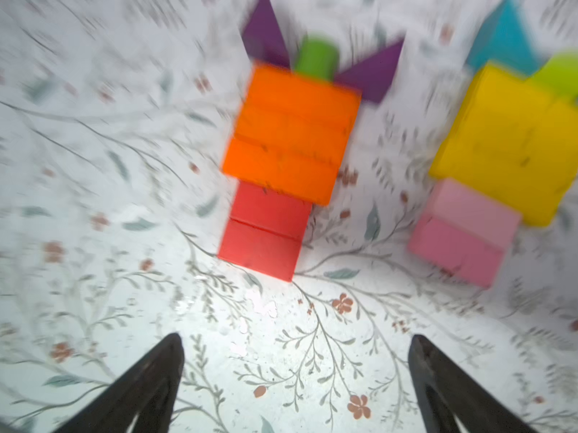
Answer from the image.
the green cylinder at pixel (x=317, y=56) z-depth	189mm
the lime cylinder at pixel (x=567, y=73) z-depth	162mm
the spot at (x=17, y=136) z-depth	222mm
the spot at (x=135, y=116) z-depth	215mm
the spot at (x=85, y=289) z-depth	211mm
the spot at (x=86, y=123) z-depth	218mm
